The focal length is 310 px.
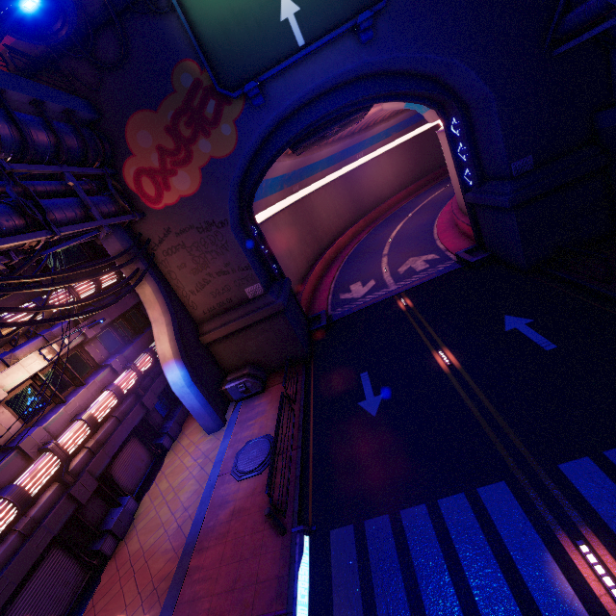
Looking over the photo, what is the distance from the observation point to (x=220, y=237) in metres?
15.9

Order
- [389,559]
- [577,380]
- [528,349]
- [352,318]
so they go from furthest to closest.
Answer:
[352,318]
[528,349]
[577,380]
[389,559]

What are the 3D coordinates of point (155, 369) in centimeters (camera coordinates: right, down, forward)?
(-896, 359, 1809)

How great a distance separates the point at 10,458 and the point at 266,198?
21366mm

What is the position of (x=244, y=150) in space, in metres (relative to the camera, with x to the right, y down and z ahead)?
(-2.93, -7.32, 14.32)

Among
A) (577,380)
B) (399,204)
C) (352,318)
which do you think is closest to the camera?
(577,380)

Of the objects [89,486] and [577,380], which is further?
[89,486]

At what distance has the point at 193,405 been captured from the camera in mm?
15102

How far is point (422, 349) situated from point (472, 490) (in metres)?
6.80

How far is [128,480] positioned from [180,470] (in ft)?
7.58

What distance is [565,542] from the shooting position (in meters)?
6.52

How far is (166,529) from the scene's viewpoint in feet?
37.9

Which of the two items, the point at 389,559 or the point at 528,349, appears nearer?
the point at 389,559

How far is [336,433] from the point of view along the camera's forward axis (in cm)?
1216

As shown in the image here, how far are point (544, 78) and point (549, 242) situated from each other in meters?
7.07

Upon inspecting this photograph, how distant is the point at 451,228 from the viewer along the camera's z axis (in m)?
26.5

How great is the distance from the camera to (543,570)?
6312mm

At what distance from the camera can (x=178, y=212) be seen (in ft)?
50.6

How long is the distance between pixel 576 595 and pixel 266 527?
7.66m

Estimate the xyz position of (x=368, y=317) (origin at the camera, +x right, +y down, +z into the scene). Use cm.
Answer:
(382, 58, 1955)

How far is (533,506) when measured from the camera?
23.9 feet

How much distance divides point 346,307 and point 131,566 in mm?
17282

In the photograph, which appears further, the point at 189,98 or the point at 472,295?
the point at 472,295
